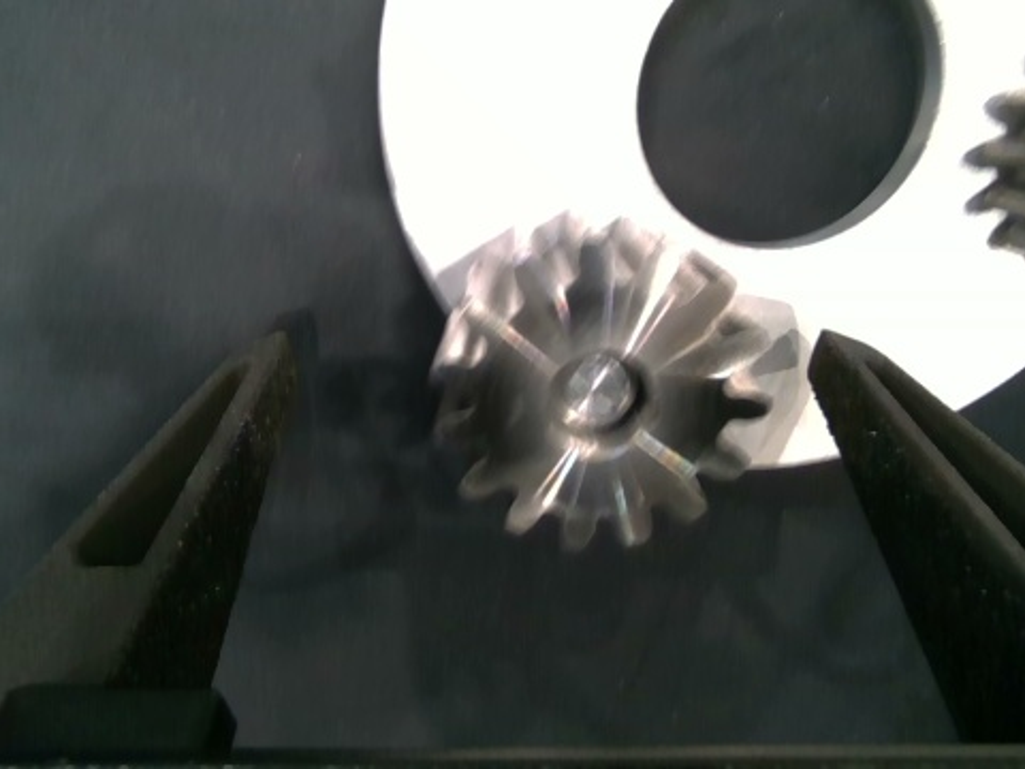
Prompt: Check whether the width of the smaller gear at (603, 344) is under 20 mm.
Response: No

Prompt: Looking at this photo, what's the depth of the smaller gear at (603, 344)? Report lengths in mm. Number only.
Response: 101

